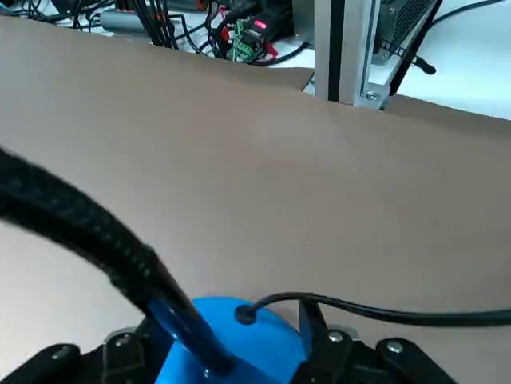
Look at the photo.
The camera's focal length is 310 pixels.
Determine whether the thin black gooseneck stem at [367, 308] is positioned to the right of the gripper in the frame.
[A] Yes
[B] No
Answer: [A]
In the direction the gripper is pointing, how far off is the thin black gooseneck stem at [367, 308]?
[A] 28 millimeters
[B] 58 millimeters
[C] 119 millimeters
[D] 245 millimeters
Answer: [A]
